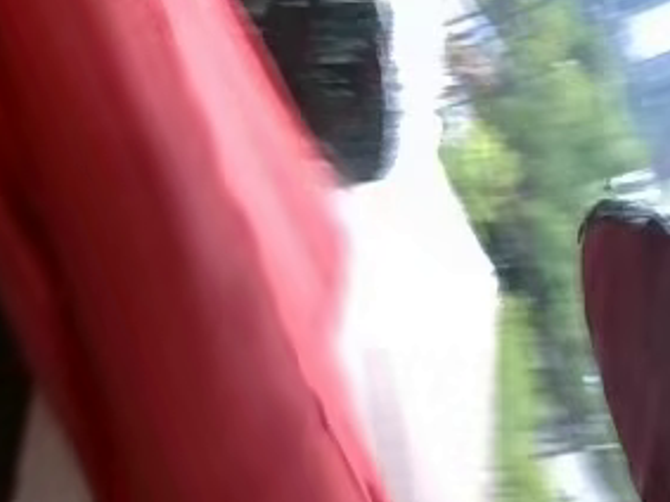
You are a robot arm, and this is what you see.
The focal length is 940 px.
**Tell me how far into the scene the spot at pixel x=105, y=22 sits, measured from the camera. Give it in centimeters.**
7.1 centimeters.

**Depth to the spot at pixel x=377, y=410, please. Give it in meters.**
0.363 meters.

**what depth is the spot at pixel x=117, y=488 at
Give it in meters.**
0.078 meters.

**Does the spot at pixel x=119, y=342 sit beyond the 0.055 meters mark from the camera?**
Yes.

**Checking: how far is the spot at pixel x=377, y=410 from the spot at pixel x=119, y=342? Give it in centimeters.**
29.7 centimeters.

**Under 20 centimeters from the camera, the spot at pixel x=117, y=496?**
Yes.

